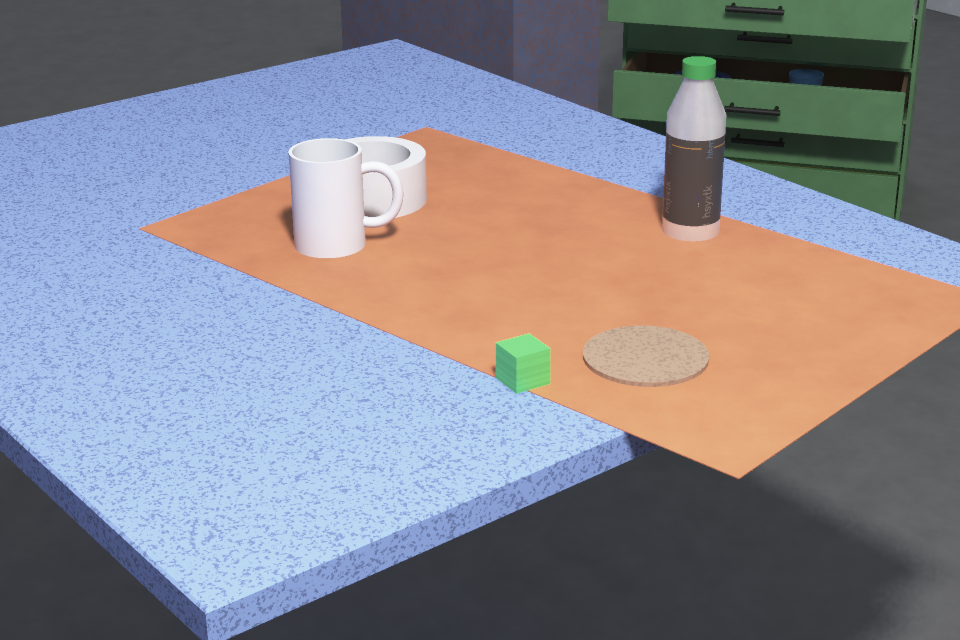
(1) What distance separates the coaster @ x=645, y=356 from the mug @ x=334, y=197?
Solution: 0.34 m.
(2) Checking: how far is the bottle @ x=694, y=155 from my camera right now?
Solution: 1.48 m.
(3) The mug @ x=334, y=197 and the cube @ x=523, y=363: which of them is farther from the lens?
Solution: The mug.
(4) ok so the spot at x=365, y=357 and the spot at x=106, y=592, which one is further away from the camera in this shot
Solution: The spot at x=106, y=592.
(5) Checking: how far is the coaster @ x=645, y=356 from my camera right now?
Solution: 1.30 m.
(6) Estimate how far the spot at x=325, y=231 lies from the cube @ x=523, y=363 in the physical scene.
Solution: 0.31 m.
